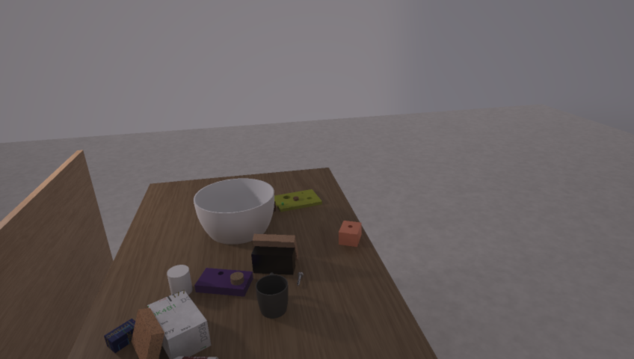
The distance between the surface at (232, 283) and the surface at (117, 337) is 0.259 m.
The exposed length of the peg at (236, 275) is 0.015 m.
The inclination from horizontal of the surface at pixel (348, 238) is 90°.
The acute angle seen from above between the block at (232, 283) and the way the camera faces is 80°.
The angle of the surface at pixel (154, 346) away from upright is 0°.
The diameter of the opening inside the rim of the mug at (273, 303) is 0.066 m.
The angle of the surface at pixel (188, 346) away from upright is 0°.
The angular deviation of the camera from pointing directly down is 66°.
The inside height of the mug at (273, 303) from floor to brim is 0.060 m.
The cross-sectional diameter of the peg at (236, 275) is 0.031 m.
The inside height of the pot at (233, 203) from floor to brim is 0.112 m.
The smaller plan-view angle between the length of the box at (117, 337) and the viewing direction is 38°.
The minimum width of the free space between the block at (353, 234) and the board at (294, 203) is 0.195 m.
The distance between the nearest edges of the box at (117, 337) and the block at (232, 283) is 0.152 m.
